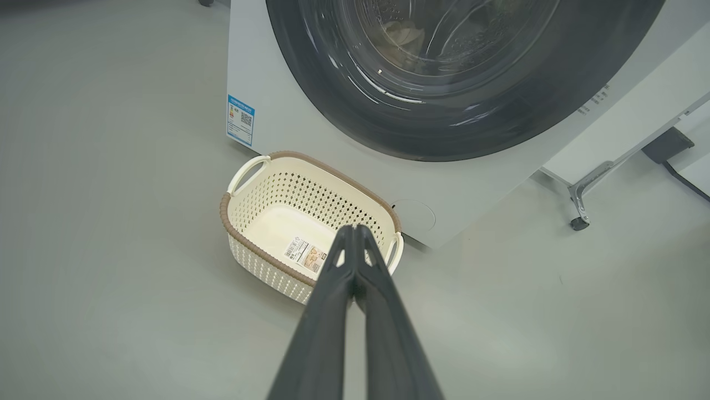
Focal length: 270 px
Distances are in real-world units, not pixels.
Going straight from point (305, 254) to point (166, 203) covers 29.9 centimeters.
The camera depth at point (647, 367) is 71.6 centimeters.
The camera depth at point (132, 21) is 89.9 centimeters.
